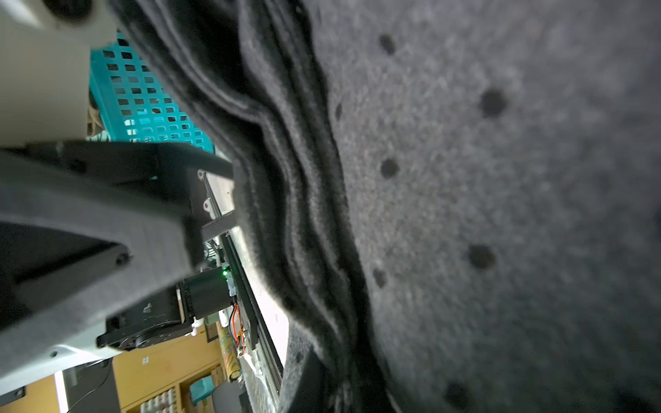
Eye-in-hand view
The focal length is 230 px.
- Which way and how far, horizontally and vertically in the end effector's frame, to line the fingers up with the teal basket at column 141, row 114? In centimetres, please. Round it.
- 22 centimetres left / 6 centimetres up
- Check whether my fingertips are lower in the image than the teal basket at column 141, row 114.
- Yep
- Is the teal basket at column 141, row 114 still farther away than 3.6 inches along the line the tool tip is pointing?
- Yep
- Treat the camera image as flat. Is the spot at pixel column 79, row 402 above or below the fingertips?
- Below
